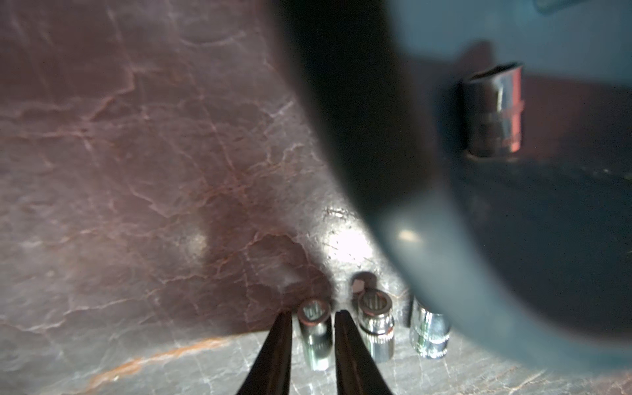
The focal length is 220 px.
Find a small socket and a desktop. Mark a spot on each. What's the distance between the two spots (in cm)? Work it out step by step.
Small socket: at (316, 341), depth: about 9.3 cm
Desktop: at (137, 171), depth: about 7.0 cm
Gap in the image plane: about 8.6 cm
Depth gap = 9.3 - 7.0 = 2.3 cm
Distance = sqrt(gap in the image plane^2 + depth gap^2) = sqrt(8.6^2 + 2.3^2) = 8.9 cm
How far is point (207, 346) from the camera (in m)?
0.10
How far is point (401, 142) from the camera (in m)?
0.08
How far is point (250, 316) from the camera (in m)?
0.09
